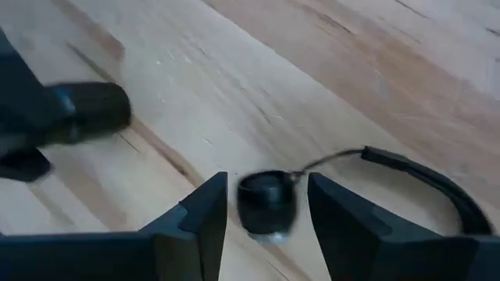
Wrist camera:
Which half of the picture (left or right) would you mask so that the black lanyard at (431, 178) disappears?
right
Would a hand coming straight in from the right edge of the frame pass the small black cap at (265, 204)'s horizontal position before reaching the black lanyard at (431, 178)'s?
no
